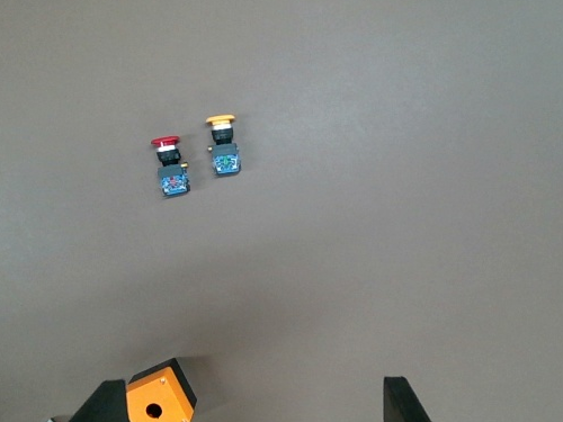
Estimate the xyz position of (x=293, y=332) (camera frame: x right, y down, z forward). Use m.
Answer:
(0.017, 0.180, 0.637)

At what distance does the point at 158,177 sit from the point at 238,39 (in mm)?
217

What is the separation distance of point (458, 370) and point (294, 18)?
1.847 feet

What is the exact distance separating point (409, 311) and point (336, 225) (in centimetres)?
16.9

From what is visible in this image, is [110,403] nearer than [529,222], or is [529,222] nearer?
[110,403]

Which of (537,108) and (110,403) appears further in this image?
(537,108)

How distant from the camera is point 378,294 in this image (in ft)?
2.08

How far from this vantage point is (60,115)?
60.4 centimetres

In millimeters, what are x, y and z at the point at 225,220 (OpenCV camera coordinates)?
(-79, 13, 621)

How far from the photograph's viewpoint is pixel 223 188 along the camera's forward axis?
61.7 centimetres

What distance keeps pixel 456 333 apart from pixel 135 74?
23.28 inches

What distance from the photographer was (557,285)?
2.083 ft

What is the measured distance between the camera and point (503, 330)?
2.100 feet

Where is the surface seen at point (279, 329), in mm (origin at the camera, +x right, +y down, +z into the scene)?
(-3, 174, 636)

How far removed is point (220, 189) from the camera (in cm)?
61.7

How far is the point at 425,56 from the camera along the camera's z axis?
60.4 cm

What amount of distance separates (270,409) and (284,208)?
30.5cm

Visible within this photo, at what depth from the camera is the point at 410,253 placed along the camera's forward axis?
2.061ft

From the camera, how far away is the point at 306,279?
63.0 centimetres
